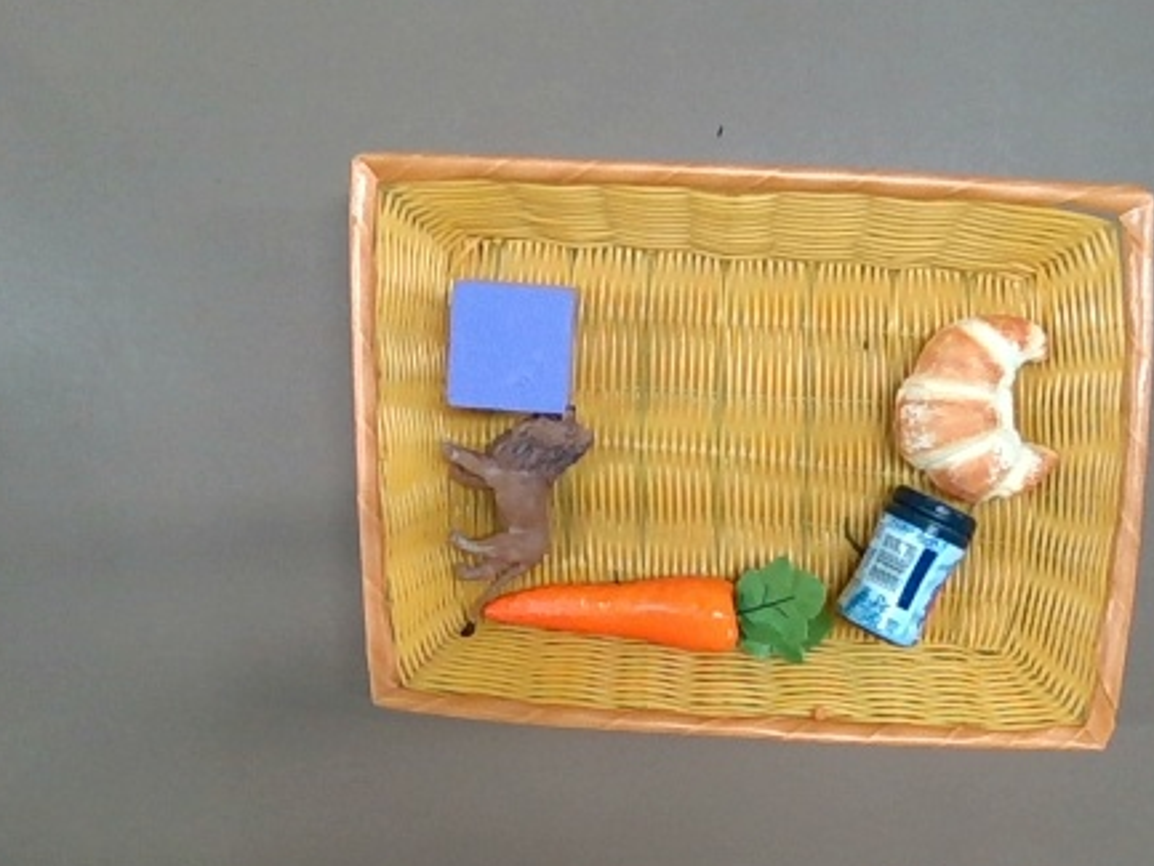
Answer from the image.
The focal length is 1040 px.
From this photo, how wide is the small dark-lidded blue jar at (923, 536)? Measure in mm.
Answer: 41 mm
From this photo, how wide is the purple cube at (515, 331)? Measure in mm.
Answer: 61 mm
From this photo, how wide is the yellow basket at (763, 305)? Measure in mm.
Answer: 393 mm
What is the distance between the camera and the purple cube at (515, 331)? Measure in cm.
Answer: 50.4 cm
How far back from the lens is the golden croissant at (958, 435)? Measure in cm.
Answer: 52.6 cm
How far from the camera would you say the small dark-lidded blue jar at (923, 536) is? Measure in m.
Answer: 0.535 m
